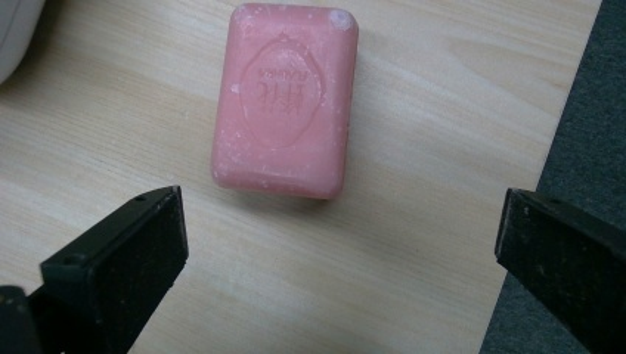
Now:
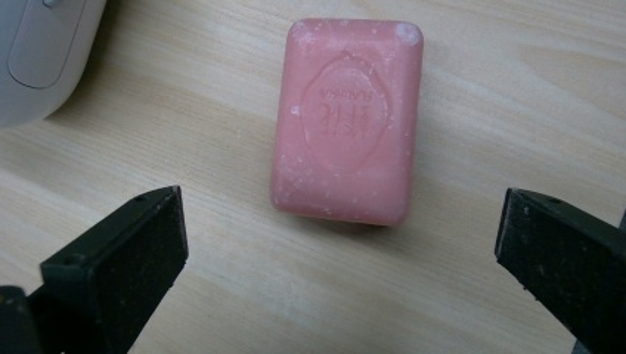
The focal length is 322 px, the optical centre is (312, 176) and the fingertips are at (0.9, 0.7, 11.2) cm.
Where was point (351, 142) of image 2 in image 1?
[287, 118]
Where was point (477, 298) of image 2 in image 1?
[410, 270]
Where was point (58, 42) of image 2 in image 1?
out of view
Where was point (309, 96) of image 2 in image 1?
[248, 75]
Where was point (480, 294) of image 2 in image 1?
[412, 266]
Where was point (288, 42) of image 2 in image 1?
[230, 24]
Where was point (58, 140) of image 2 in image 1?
out of view
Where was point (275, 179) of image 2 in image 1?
[215, 153]
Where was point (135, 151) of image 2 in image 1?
[80, 131]
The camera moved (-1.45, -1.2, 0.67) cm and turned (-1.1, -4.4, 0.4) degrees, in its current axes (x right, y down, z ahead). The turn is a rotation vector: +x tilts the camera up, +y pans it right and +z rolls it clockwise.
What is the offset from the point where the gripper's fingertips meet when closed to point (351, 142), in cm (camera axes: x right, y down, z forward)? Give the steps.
Match in image 1: (287, 118)
Lens distortion: small
Without the rotation = (287, 118) rotated by (1.1, 4.4, -0.4) degrees = (311, 112)
Shift in x = 311 - 351 = -40 px
Pixels from centre = 311 - 312 = -1 px
Depth = (focal length * move right - pixels from centre * move ahead) / shift = (322 * (-1.45) - (-1) * 0.67) / (-40) = (-466.9 - (-0.67)) / (-40) = -466.23 / (-40) = 11.7 cm
Right of the camera = (x - centre x) * depth / focal length = (351 - 312) * 11.7 / 322 = 1.4 cm
Down from the camera = (y - centre y) * depth / focal length = (142 - 176) * 11.7 / 322 = -1.2 cm
Offset = (right, down, depth) - fingertips = (1.4, -1.2, 11.7) - (0.9, 0.7, 11.2) = (0.5, -1.9, 0.5) cm
Between the fingers? maybe
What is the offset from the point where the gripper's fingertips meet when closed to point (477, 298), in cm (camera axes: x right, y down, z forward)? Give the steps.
Match in image 1: (410, 270)
Lens distortion: small
Without the rotation = (410, 270) rotated by (1.1, 4.4, -0.4) degrees = (438, 265)
Shift in x = 438 - 477 = -39 px
Pixels from centre = 438 - 312 = 126 px
Depth = (focal length * move right - pixels from centre * move ahead) / shift = (322 * (-1.45) - 126 * 0.67) / (-39) = (-466.9 - 84.42) / (-39) = -551.32 / (-39) = 14.1 cm
Right of the camera = (x - centre x) * depth / focal length = (477 - 312) * 14.1 / 322 = 7.2 cm
Down from the camera = (y - centre y) * depth / focal length = (298 - 176) * 14.1 / 322 = 5.3 cm
Offset = (right, down, depth) - fingertips = (7.2, 5.3, 14.1) - (0.9, 0.7, 11.2) = (6.3, 4.6, 2.9) cm
Between the fingers? no
